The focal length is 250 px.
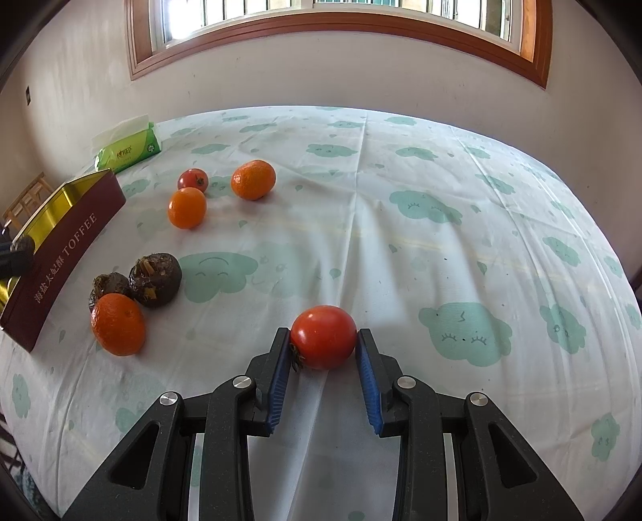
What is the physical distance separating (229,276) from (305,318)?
0.073 metres

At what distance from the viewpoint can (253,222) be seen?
0.635 ft

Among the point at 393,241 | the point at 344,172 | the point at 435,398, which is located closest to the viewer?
the point at 435,398

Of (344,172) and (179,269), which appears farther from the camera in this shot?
(344,172)

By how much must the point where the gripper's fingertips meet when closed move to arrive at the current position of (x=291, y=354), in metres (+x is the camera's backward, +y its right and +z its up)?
(0.019, -0.015, -0.002)

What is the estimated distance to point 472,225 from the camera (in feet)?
0.643

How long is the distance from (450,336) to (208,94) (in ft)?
3.210

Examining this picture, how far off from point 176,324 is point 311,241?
0.359ft

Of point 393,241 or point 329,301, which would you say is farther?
point 393,241

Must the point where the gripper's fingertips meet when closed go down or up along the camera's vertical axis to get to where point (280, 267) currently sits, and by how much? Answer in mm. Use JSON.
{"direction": "up", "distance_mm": 39}

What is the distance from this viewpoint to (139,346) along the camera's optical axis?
0.366ft

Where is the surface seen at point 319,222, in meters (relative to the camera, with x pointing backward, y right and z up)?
(-0.192, -0.002, 0.039)

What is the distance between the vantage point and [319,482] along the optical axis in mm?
81

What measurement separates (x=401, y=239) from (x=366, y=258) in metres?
0.035

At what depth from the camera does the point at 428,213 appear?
201 millimetres

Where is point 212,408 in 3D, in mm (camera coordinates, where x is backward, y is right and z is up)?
(-63, -34, -43)

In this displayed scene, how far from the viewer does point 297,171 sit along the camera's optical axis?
0.816 ft

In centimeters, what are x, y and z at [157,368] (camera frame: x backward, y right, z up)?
(-11.3, -9.7, -5.7)

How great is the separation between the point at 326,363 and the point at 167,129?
0.644m

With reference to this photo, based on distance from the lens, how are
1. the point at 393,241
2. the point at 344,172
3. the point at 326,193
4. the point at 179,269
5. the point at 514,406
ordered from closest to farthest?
the point at 514,406 < the point at 179,269 < the point at 393,241 < the point at 326,193 < the point at 344,172

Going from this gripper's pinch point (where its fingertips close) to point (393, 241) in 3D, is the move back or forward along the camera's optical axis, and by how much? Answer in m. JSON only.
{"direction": "forward", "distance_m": 0.048}

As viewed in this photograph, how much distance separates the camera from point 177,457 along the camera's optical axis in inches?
1.84

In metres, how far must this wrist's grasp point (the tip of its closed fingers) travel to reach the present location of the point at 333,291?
0.032

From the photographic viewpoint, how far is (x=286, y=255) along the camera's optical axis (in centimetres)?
16.9

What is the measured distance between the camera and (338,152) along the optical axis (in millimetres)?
285

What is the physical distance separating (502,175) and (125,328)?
0.463 m

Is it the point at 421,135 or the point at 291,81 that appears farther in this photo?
the point at 291,81
